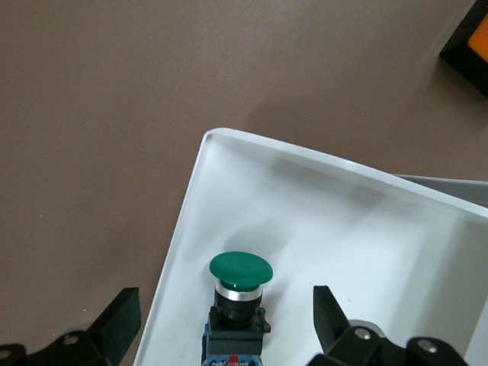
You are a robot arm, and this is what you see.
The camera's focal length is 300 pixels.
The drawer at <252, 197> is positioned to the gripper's right.
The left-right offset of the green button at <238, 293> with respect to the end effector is 0.007 m right.
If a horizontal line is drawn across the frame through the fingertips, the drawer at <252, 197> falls above it.
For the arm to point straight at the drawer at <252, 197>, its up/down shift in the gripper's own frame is 0.048 m up.
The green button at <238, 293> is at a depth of 0.165 m.
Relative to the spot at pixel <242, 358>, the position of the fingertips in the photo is higher.
